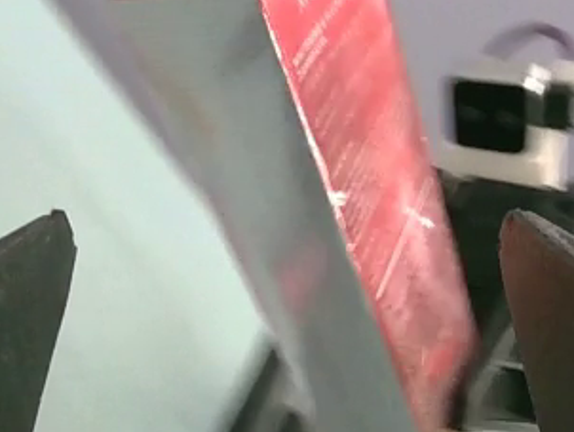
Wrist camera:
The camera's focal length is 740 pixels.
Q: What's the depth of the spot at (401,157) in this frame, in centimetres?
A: About 20.5cm.
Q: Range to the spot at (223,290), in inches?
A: Its depth is about 31.7in.
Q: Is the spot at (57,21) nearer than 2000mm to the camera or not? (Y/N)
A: Y
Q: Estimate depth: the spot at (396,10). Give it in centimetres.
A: Somewhere near 82.3cm.
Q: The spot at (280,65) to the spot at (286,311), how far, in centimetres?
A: The distance is about 9.0cm.
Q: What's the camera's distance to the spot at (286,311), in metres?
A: Close to 0.223m.
